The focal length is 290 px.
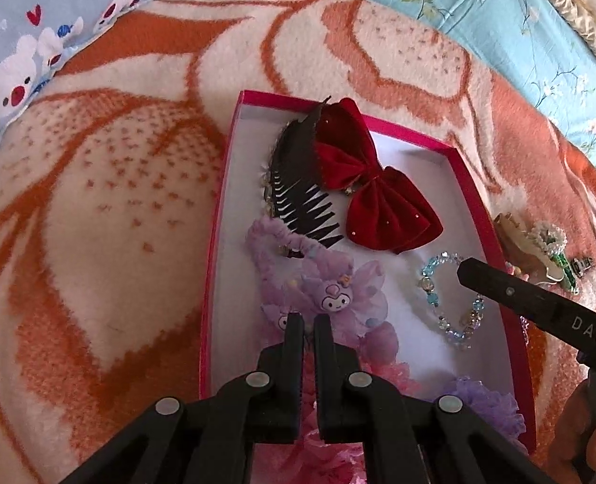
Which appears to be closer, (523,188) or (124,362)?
(124,362)

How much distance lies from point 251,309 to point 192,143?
0.130 metres

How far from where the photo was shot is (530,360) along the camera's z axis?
0.658 ft

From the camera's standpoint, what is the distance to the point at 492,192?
0.315 meters

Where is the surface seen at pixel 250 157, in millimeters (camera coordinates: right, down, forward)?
(-32, -57, 192)

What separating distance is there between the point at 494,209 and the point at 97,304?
0.399m

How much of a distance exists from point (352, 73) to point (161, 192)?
25.8 centimetres

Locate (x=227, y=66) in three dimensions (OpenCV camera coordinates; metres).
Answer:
(-0.073, -0.179, 0.255)

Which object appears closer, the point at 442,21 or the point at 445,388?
the point at 445,388

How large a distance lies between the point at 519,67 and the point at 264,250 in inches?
23.40

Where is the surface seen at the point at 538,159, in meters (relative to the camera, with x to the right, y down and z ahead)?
(0.416, -0.147, 0.368)

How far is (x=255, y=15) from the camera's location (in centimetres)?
29.5

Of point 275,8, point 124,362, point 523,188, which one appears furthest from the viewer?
point 523,188

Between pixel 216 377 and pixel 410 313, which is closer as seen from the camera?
pixel 216 377

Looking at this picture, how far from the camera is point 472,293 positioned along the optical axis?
0.200 metres

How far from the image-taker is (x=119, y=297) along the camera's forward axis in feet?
0.431

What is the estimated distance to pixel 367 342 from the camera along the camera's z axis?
5.06 inches

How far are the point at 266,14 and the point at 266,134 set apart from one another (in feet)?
0.784

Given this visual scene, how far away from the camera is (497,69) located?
0.387m

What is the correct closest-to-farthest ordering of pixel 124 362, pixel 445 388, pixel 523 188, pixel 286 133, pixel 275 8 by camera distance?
1. pixel 124 362
2. pixel 445 388
3. pixel 286 133
4. pixel 275 8
5. pixel 523 188

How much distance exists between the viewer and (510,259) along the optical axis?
0.845 ft

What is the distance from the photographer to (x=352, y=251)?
0.610ft

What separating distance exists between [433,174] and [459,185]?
0.028 meters
